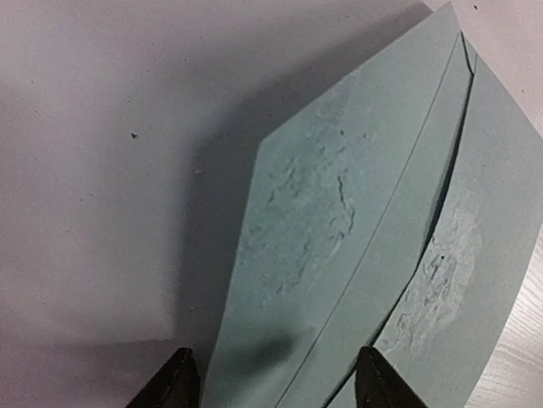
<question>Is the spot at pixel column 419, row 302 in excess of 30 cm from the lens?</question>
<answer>no</answer>
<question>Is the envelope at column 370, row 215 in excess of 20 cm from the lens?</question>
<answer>no</answer>
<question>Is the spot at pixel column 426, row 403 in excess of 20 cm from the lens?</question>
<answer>no</answer>
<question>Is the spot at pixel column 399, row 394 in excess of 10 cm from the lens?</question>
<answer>no</answer>
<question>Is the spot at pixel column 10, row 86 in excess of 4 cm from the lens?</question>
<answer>yes</answer>
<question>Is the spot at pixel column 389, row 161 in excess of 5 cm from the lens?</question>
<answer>yes</answer>
